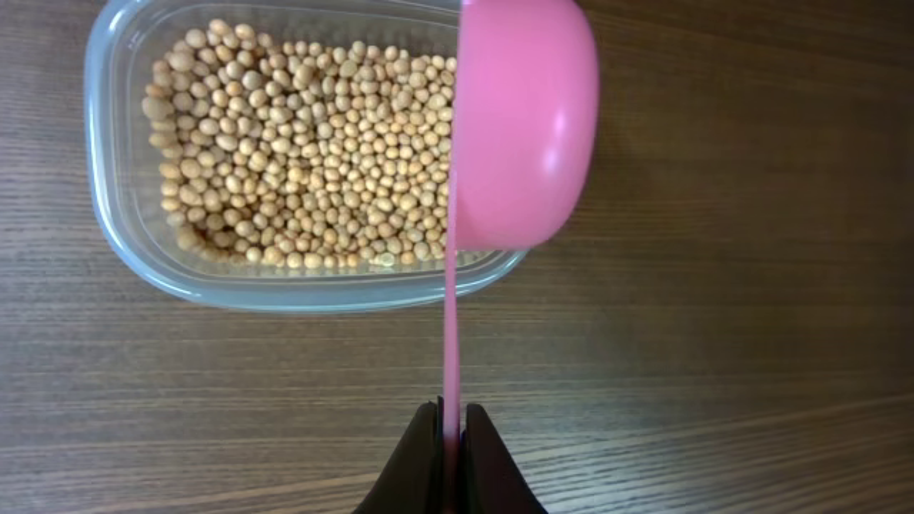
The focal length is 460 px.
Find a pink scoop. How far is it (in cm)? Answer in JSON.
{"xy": [529, 77], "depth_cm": 10.1}
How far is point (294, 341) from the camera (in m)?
0.234
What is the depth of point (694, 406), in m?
0.299
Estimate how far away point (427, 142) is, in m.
0.210
